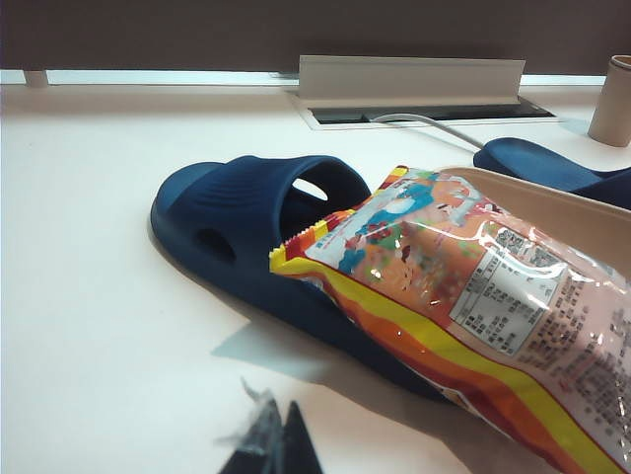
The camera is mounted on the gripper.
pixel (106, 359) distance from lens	0.243 meters
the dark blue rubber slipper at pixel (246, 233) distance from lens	0.267 meters
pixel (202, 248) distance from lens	0.289 meters
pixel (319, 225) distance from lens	0.230 meters
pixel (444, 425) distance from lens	0.234 meters
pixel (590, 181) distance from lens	0.426 meters
